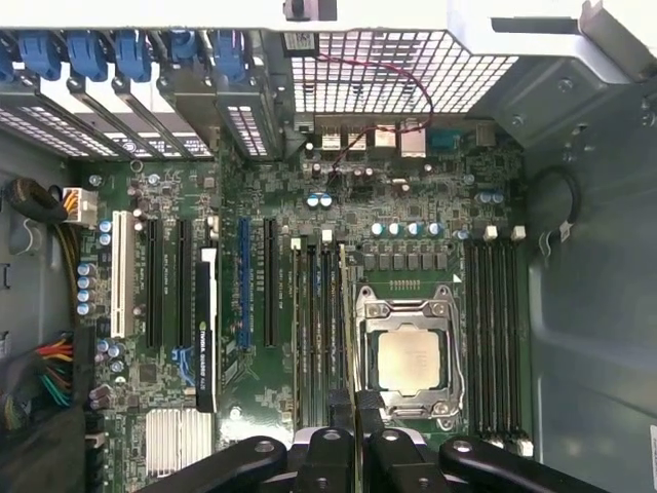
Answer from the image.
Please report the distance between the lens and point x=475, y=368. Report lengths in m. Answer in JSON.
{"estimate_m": 0.29}
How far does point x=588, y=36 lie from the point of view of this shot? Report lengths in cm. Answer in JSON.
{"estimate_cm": 17}
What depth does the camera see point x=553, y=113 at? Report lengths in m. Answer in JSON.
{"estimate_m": 0.21}
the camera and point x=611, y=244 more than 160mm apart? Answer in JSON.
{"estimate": true}
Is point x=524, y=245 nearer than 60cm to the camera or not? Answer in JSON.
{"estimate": true}
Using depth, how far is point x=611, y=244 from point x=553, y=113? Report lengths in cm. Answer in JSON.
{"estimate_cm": 8}
